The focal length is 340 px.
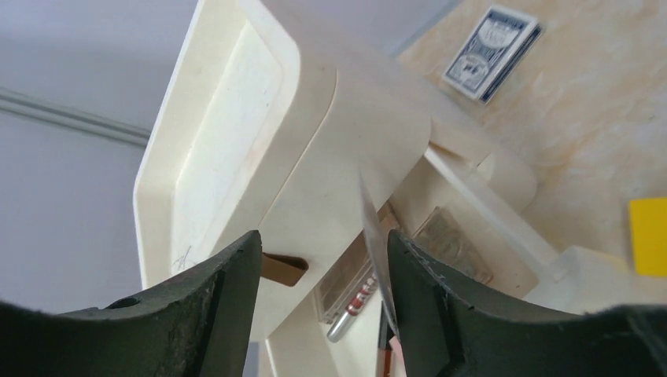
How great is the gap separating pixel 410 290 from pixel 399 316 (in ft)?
0.067

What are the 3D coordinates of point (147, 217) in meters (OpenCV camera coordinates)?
(-0.197, 0.028, 0.357)

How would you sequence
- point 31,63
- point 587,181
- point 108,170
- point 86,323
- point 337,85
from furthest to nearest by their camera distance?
point 108,170 > point 31,63 > point 587,181 > point 337,85 > point 86,323

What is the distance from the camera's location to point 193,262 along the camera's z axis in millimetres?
248

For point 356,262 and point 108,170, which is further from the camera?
point 108,170

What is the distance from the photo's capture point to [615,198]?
0.834 feet

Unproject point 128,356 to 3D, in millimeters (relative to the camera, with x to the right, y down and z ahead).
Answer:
(-32, 26, 52)

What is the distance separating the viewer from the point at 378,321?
0.300m

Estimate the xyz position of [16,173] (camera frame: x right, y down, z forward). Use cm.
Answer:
(-52.2, -2.8, 55.4)

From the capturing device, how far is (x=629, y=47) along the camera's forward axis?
26.8 cm

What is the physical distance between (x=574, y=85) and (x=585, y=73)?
0.039ft

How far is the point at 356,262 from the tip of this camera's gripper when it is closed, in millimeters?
174

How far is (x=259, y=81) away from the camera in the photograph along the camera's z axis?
0.236m

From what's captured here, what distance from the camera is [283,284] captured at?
0.855ft

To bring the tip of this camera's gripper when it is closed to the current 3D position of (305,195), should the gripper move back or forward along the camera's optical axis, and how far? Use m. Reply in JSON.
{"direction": "forward", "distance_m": 0.056}

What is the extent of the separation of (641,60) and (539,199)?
12.8 cm

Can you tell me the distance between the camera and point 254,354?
67.0 centimetres

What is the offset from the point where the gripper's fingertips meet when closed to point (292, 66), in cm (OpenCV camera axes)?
(-1.6, -8.1, 1.5)

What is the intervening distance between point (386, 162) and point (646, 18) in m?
0.250

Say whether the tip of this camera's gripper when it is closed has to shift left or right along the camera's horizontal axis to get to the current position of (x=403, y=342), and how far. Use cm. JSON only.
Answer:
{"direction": "right", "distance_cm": 2.8}

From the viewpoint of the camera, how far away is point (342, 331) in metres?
0.328

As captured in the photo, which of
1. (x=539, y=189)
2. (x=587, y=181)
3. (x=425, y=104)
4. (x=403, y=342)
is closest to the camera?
(x=403, y=342)

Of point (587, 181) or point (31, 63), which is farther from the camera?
point (31, 63)

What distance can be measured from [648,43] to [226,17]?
0.339 meters

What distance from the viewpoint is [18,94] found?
57.7cm

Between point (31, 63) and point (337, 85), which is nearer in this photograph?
point (337, 85)

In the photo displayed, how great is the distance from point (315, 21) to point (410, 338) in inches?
9.07
